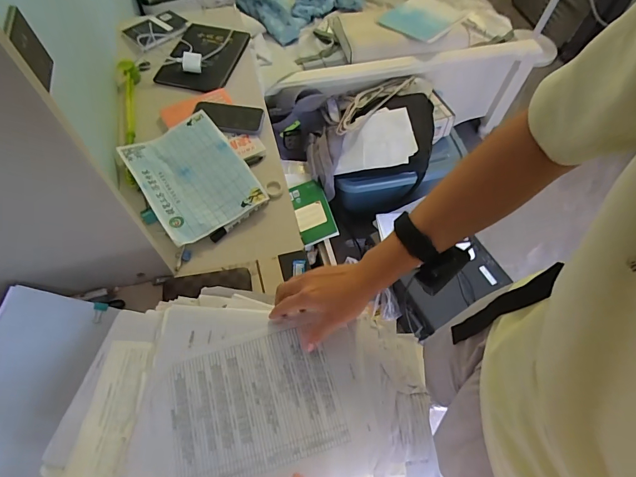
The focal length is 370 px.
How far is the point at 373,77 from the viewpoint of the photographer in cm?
141.7

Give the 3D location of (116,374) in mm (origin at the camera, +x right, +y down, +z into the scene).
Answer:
(-269, 182, 497)

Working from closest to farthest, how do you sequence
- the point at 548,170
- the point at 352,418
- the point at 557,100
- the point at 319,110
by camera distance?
the point at 557,100
the point at 548,170
the point at 352,418
the point at 319,110

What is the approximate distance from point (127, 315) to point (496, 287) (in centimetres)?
110.5

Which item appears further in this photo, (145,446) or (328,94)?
(328,94)

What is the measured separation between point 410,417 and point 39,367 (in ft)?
1.782

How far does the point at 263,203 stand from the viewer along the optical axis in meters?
0.769

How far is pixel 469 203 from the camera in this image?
0.433 m

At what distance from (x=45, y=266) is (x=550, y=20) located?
2687 millimetres

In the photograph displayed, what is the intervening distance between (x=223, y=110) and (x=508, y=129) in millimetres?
663

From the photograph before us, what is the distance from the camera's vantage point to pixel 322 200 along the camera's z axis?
131.6 cm

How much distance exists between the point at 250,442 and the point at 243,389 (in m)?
0.063

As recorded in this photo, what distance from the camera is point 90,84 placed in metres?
0.968

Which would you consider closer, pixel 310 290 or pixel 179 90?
pixel 310 290

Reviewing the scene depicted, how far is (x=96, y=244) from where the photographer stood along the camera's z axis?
581 mm

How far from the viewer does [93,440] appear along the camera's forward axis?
0.459 m

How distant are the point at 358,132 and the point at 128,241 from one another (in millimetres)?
904

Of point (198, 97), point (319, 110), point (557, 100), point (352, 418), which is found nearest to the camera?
point (557, 100)

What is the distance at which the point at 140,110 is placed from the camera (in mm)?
896

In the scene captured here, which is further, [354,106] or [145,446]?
[354,106]

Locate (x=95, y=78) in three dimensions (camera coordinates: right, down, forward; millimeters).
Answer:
(-579, -417, 966)

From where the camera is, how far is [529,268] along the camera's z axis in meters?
1.488

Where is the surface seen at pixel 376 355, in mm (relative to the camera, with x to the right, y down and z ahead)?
(83, 167, 531)
